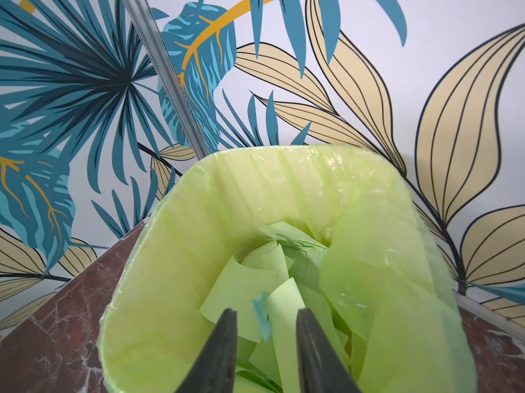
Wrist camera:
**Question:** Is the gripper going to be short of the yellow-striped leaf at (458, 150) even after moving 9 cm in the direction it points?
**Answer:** yes

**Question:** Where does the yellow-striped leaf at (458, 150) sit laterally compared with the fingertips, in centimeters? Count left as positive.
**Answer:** -21.8

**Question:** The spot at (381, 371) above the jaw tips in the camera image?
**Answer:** no

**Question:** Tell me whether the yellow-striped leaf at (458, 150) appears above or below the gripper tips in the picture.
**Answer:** above

